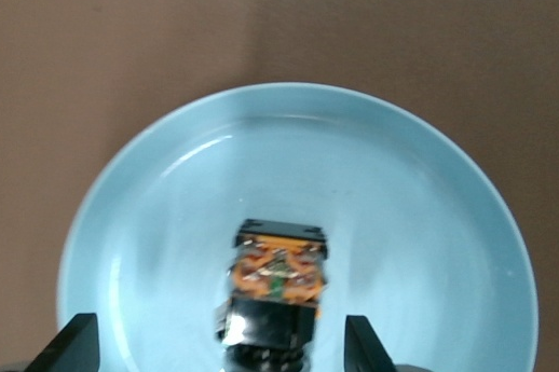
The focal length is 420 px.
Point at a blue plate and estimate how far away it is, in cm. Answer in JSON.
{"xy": [428, 257], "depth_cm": 16.9}
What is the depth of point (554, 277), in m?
0.172
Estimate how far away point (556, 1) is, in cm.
16.3
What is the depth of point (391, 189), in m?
0.167
